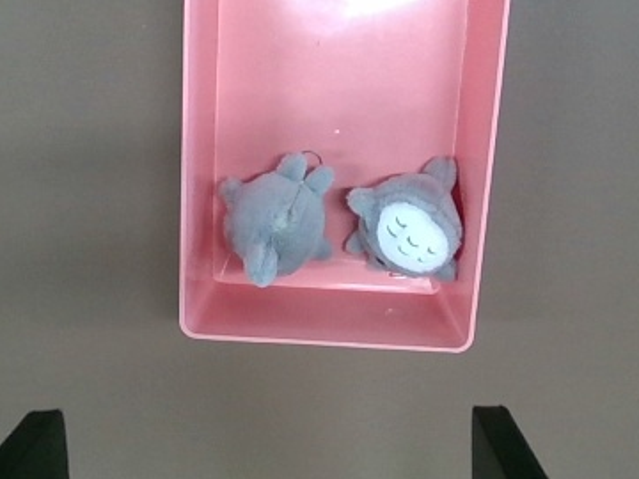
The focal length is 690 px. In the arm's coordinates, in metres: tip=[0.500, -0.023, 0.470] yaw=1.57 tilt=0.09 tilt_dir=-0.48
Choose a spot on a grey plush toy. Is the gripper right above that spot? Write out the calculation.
Grey plush toy: at (277, 219)
Going straight down, the gripper lands at: (318, 135)
Error right in the image: about -0.033 m
Error up in the image: about -0.060 m
Image right, in the arm's axes = (cos(yaw), sin(yaw)) = (cos(1.57), sin(1.57)) = (0.001, 1.000)
Image up, in the arm's axes = (-sin(yaw), cos(yaw)) = (-1.000, 0.001)
Move = error right * image right + error up * image up = -0.033 * (0.001, 1.000) + (-0.060) * (-1.000, 0.001) = (0.060, -0.033) m
Goal = tip + move = (0.500, -0.023) + (0.060, -0.033) = (0.560, -0.056) m
Length of the move = sqrt(0.060^2 + (-0.033)^2) = 0.068 m
Lined up (within 0.02 m)? 0.068 >= 0.02, so no
